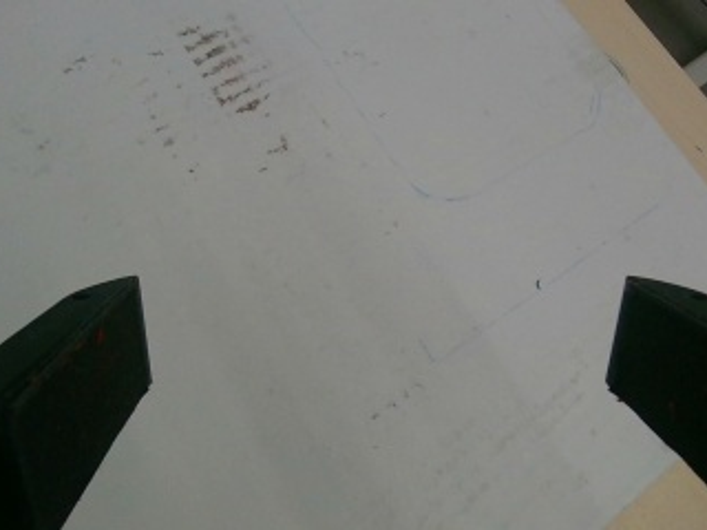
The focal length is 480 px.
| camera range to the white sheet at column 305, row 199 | 0.29 m |
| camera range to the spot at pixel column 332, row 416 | 0.25 m |
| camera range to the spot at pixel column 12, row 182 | 0.25 m |
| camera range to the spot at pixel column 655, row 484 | 0.29 m |
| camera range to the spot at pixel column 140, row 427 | 0.23 m |
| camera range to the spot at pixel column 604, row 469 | 0.28 m |
